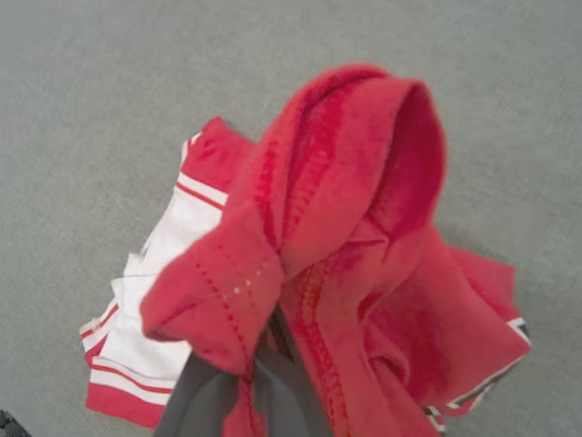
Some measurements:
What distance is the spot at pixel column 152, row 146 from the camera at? 11.1 inches
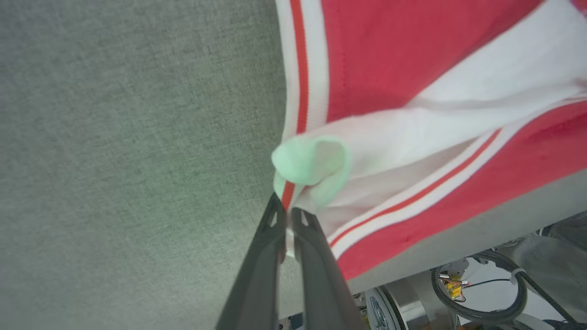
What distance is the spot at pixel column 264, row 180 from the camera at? 4.6 inches
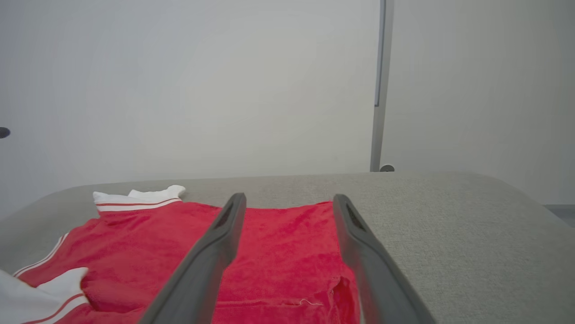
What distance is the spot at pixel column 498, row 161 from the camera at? 24.9 inches
